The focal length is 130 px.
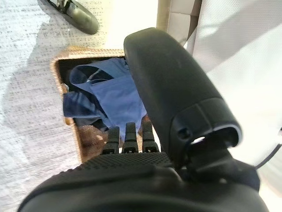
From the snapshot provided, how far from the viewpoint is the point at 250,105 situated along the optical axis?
40.3 centimetres

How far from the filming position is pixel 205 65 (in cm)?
37.8
